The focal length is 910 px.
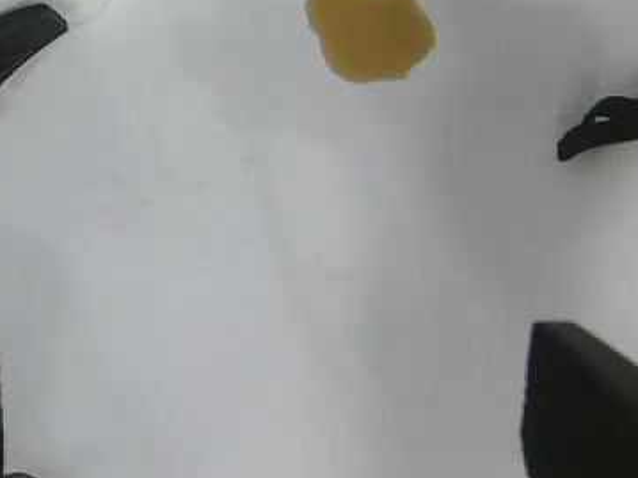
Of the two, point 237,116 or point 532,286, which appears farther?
point 237,116

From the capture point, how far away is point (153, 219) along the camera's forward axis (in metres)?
0.43

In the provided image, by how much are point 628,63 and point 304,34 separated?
0.13m

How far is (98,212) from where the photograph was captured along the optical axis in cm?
45.4

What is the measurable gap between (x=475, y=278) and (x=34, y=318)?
0.843 feet

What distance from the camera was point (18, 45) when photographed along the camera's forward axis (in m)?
0.41

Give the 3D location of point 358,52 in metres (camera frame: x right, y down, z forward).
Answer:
(0.016, -0.075, 0.363)

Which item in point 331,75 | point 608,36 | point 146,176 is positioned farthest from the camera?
point 146,176

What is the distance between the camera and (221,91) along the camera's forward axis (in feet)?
1.32

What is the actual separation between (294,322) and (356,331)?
0.03 meters

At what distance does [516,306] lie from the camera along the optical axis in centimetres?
33.9

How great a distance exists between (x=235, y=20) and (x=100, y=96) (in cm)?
9.2

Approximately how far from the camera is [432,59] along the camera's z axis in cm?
34.6

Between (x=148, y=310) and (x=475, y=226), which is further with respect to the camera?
(x=148, y=310)

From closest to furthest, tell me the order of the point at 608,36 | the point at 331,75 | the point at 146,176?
the point at 608,36 < the point at 331,75 < the point at 146,176

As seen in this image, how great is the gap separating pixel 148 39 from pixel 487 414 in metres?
0.23

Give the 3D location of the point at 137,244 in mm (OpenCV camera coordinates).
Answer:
(-88, 3, 441)

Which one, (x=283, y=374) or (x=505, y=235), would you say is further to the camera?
(x=283, y=374)

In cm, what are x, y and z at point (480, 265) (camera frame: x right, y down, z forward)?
(5.9, 0.9, 34.5)

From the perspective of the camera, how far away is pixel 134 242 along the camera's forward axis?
1.453 ft

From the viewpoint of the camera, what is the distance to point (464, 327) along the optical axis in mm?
351

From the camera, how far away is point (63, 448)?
48.5 centimetres

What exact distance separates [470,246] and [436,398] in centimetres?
6.1
